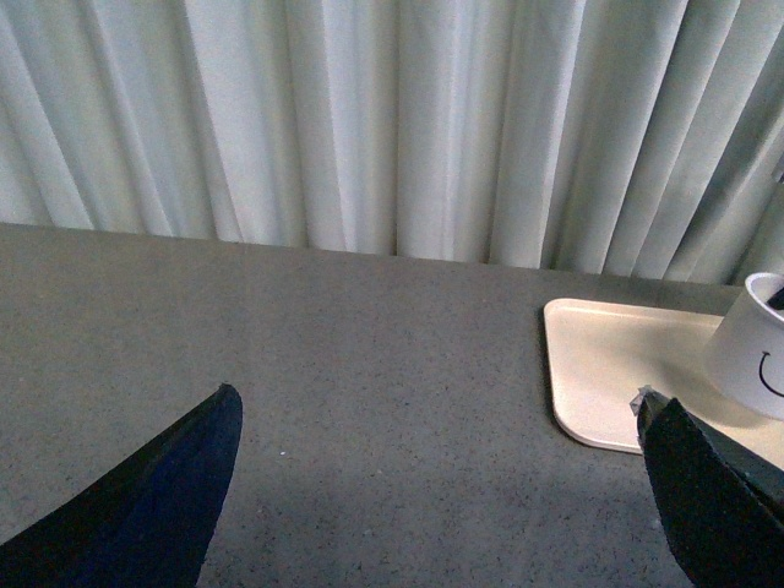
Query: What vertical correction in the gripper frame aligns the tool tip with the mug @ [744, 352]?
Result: 0.150 m down
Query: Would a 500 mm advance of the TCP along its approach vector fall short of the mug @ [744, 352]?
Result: Nope
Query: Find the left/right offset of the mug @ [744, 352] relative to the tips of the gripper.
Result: 0.262 m to the right
